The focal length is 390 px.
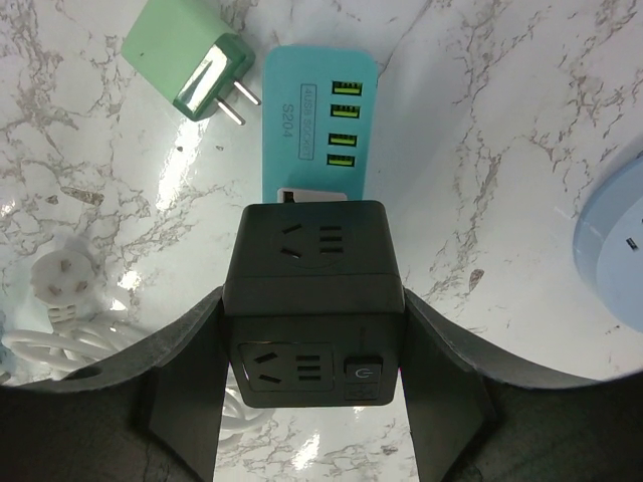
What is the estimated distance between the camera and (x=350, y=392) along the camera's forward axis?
0.463ft

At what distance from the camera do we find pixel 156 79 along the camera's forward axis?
175mm

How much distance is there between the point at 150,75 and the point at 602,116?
0.701 feet

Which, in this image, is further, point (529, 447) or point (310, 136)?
point (310, 136)

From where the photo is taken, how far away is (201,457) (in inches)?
4.05

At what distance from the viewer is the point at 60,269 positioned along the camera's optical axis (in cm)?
23.8

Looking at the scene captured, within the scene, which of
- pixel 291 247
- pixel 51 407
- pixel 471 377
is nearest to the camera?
pixel 51 407

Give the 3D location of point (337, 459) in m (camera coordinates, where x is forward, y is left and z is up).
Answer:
(0.317, -0.014, -0.177)

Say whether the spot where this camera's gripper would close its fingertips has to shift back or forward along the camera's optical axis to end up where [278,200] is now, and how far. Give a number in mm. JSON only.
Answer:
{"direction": "forward", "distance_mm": 38}

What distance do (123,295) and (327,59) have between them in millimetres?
205

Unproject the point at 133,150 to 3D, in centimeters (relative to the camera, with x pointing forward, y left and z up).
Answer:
(21.9, 10.4, 5.1)

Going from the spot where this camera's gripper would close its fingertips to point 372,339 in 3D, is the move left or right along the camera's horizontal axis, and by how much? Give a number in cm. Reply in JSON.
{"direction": "right", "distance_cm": 1.9}

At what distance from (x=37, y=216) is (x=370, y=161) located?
20.8 centimetres

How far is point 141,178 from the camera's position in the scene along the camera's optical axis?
226 mm

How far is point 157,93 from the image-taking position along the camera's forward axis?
0.204 metres

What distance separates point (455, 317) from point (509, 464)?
0.191 m

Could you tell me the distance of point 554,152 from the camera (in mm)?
197

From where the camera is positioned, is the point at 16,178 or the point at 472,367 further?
the point at 16,178

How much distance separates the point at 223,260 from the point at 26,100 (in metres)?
0.138

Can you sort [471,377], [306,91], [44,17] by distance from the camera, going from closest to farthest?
1. [471,377]
2. [306,91]
3. [44,17]

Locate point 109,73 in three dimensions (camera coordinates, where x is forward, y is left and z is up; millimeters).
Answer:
(202, 109, 87)

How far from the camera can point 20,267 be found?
0.263m

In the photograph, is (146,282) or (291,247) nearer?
(291,247)

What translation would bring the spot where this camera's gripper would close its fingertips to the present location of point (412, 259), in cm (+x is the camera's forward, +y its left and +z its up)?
(8.3, -5.7, 1.0)

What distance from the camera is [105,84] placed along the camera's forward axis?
20.4cm

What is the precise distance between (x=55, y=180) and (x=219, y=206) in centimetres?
10.0

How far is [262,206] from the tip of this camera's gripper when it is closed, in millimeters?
41
